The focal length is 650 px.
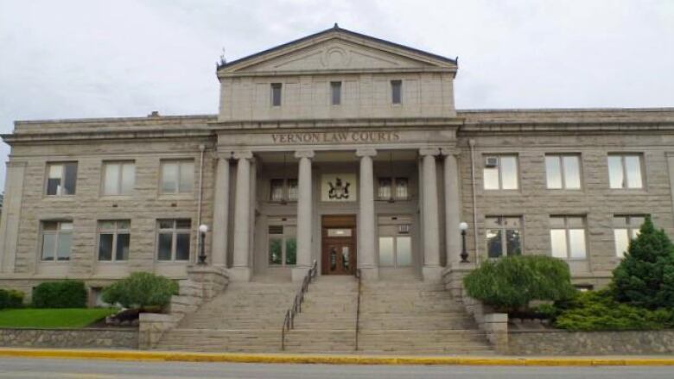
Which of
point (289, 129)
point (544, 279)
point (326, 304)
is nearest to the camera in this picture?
point (544, 279)

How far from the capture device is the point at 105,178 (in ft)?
112

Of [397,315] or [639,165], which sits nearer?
[397,315]

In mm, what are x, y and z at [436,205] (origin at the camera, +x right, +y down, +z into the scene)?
(4756, 782, 30781)

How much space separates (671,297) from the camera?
853 inches

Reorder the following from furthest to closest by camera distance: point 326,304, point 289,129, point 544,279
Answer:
point 289,129, point 326,304, point 544,279

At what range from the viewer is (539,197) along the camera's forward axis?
32219 mm

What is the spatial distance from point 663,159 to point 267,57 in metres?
20.6

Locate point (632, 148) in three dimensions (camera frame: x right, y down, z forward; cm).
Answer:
(1492, -209, 3256)

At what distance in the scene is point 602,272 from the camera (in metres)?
31.2

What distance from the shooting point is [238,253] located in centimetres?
3059

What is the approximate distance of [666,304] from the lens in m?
21.8

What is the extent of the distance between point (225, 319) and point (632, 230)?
2062cm

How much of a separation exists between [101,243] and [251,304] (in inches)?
467

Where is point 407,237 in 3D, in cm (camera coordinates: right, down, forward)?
(371, 255, 3400)

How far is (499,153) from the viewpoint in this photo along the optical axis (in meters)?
32.7

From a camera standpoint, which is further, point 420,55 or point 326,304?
point 420,55

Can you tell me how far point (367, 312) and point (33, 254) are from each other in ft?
62.5

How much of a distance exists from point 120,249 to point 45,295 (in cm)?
433

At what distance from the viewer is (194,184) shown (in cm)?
3331

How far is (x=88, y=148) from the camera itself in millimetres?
34188

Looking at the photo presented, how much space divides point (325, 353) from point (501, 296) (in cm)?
620

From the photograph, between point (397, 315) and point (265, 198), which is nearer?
point (397, 315)
